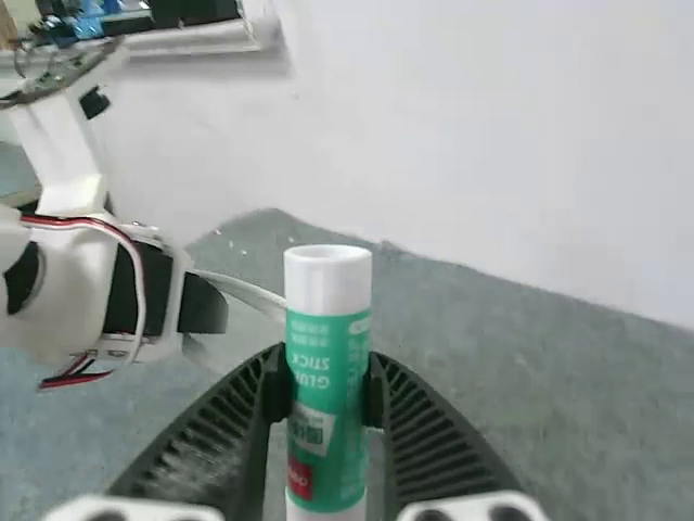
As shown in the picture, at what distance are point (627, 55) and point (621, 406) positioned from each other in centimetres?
27.9

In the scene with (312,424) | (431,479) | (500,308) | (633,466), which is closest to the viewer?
(431,479)

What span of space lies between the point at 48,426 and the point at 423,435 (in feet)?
1.44

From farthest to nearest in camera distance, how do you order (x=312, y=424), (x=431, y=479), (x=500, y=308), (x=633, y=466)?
(x=500, y=308)
(x=633, y=466)
(x=312, y=424)
(x=431, y=479)

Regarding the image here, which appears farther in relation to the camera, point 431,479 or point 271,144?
point 271,144

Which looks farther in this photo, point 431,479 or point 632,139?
point 632,139

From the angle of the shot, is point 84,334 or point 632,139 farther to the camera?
point 632,139

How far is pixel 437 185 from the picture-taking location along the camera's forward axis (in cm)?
56.1

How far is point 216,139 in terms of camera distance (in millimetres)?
820

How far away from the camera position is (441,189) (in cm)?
55.9

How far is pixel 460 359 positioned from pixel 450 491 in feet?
1.32

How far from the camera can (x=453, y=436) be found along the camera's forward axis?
94 millimetres

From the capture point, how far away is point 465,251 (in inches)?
23.30

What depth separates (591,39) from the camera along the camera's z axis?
389 millimetres

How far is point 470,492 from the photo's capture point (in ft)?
0.26

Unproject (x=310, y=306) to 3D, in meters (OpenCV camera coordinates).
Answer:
(-0.011, 0.011, 0.115)

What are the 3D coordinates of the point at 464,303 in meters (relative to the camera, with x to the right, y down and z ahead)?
(0.120, 0.047, 0.539)

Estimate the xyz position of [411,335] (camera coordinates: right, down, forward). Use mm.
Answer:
(58, 78, 508)

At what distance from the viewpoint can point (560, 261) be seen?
1.690 feet

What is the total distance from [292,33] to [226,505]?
61.6 centimetres

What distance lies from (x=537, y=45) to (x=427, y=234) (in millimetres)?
255

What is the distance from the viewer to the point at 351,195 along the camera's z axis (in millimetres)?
665

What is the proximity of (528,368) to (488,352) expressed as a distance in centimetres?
3.9
